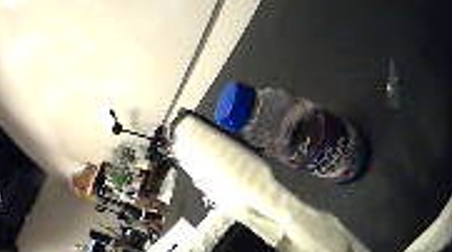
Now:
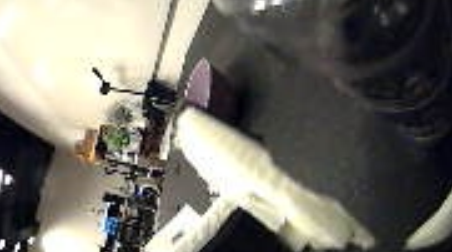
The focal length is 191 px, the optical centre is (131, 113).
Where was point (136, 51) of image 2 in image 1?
[149, 96]
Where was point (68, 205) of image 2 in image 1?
[50, 237]
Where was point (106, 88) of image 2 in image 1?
[118, 128]
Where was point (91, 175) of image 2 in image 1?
[78, 212]
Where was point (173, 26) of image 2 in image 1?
[187, 83]
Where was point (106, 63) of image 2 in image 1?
[120, 106]
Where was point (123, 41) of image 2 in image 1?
[141, 89]
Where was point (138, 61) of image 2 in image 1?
[151, 108]
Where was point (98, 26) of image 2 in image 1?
[121, 73]
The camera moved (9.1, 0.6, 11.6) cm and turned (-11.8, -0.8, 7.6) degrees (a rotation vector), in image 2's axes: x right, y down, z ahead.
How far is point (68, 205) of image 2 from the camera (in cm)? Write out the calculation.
Same point in image 1: (50, 237)
Lens distortion: too large to triangulate
Depth ≈ 580.7 cm
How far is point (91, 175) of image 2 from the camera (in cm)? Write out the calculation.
Same point in image 1: (78, 212)
Lens distortion: too large to triangulate
Depth ≈ 612.4 cm
